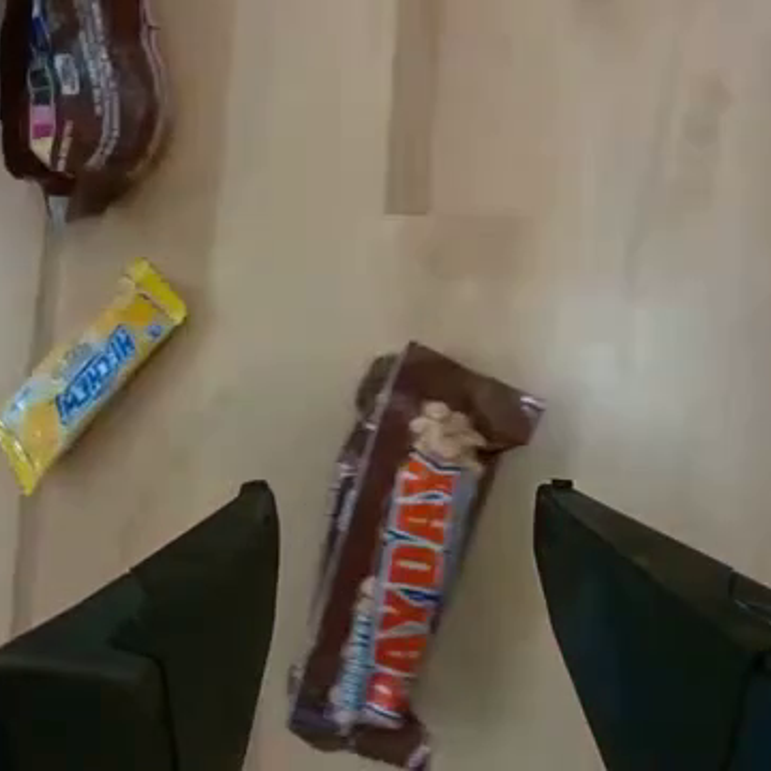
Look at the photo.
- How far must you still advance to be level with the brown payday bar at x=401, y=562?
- 3.0 cm
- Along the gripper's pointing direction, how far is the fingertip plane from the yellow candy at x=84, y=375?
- 6.9 cm
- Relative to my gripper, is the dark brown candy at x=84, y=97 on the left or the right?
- Left
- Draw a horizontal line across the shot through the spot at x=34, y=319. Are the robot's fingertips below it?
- Yes
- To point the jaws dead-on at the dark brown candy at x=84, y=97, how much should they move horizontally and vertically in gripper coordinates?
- Left: 7.3 cm; up: 6.5 cm
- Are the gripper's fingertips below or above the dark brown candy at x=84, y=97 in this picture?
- Below
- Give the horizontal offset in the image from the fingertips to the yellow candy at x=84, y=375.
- Left: 7.7 cm
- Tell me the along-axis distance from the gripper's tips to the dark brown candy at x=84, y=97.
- 8.1 cm
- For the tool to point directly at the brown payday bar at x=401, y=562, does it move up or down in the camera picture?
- Down
